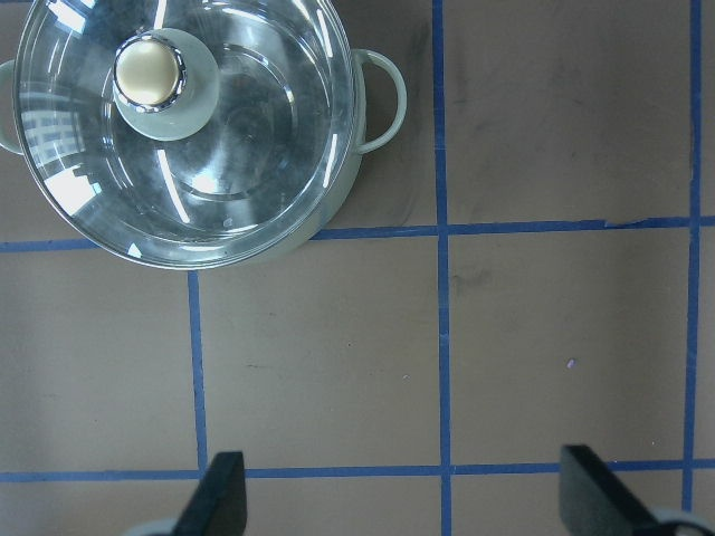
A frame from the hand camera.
<question>Distance of the point at (493, 314) from the lens?</question>
<answer>Roughly 496 millimeters.</answer>
<question>Between the point at (673, 477) and the point at (115, 140), what's the distance?</question>
<answer>Roughly 594 millimeters.</answer>
<question>what depth is the point at (673, 477) at</question>
<answer>Roughly 505 millimeters.</answer>
<question>Camera-to-point at (146, 260) range?</question>
<answer>Roughly 364 millimeters.</answer>
<question>does the point at (259, 26) sit closer to the lens than the point at (135, 457) does</question>
<answer>Yep.</answer>
<question>How far is the point at (115, 140) from where the picture was taken?</question>
<answer>Roughly 404 millimeters.</answer>
<question>how far away is the point at (231, 44) from the camera in this shot</question>
<answer>Roughly 412 millimeters.</answer>
<question>How far is the point at (231, 44) from the point at (259, 26)?</question>
<answer>Roughly 27 millimeters.</answer>
